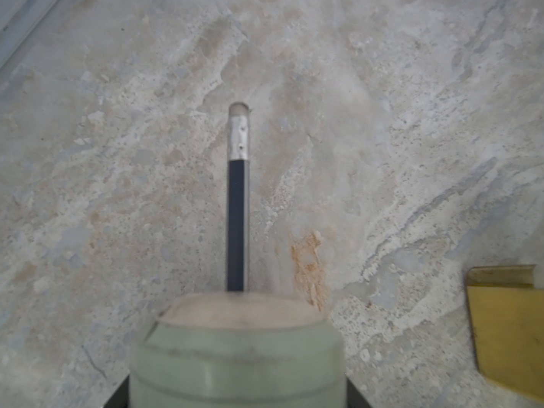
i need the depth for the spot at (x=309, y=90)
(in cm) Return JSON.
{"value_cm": 17.7}
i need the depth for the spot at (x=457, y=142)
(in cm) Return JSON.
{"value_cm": 20.0}
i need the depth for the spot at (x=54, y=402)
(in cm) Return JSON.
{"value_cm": 10.2}
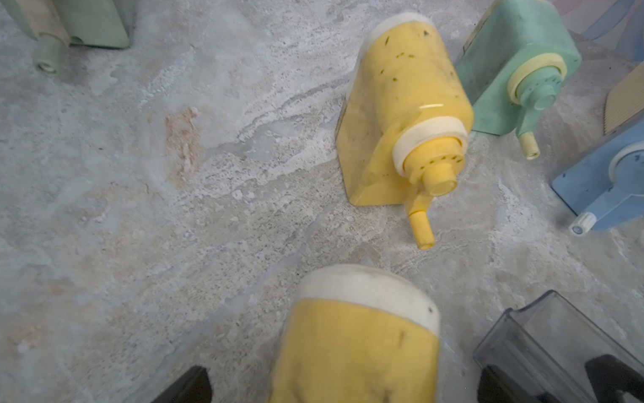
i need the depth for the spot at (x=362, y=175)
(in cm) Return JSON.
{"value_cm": 15.7}
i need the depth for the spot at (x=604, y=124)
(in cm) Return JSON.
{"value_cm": 29.3}
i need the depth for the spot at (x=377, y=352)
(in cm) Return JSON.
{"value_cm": 6.7}
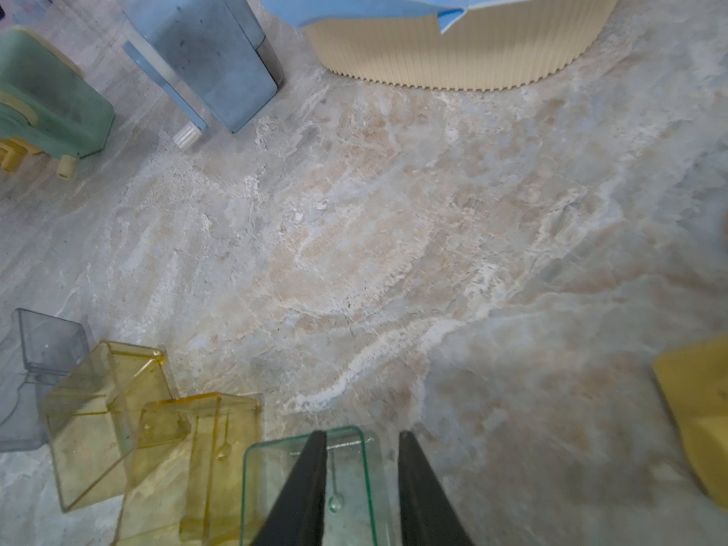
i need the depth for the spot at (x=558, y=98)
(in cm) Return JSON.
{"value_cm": 16.7}
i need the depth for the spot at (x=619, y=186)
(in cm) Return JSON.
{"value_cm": 14.1}
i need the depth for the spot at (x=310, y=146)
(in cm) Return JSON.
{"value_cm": 21.4}
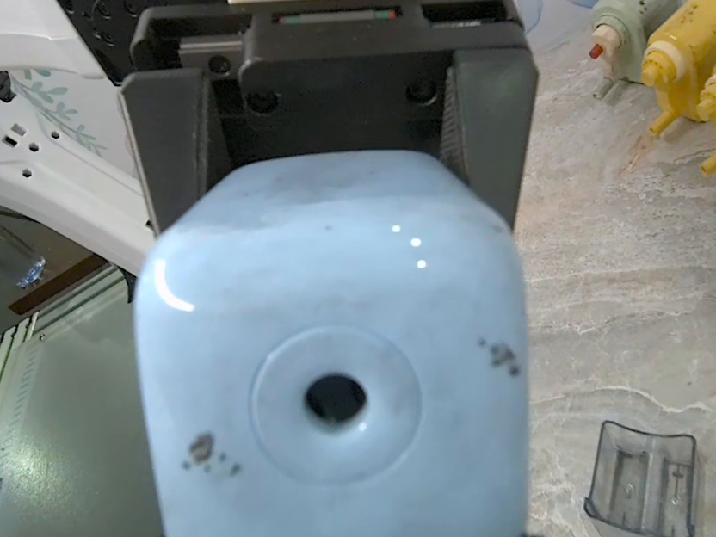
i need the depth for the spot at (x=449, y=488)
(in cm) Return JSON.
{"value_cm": 7.8}
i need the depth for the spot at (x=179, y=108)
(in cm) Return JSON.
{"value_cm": 12.8}
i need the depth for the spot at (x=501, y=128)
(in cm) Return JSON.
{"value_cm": 12.9}
